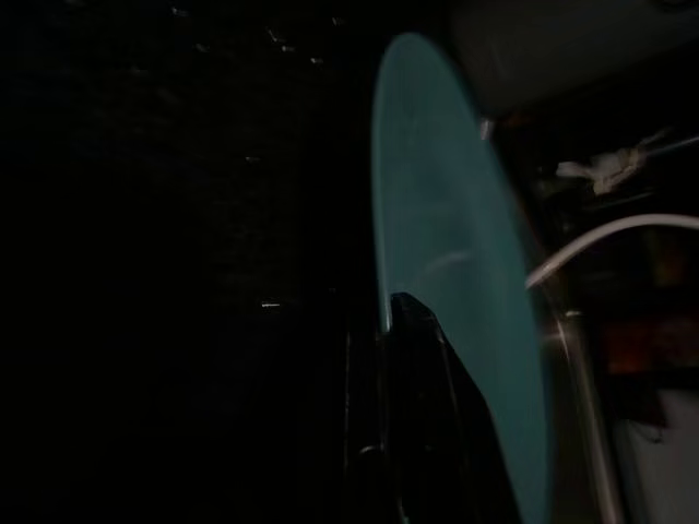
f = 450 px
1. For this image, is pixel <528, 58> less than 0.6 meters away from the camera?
Yes.
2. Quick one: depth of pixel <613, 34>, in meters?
Pixel <613, 34> sits about 0.342 meters away.
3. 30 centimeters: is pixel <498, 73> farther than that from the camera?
Yes.
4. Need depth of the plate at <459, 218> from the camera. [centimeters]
Estimated at 22.1 centimeters.
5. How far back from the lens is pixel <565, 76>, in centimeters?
Its depth is about 38.1 centimeters.
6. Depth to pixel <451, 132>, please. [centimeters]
Roughly 19.9 centimeters.
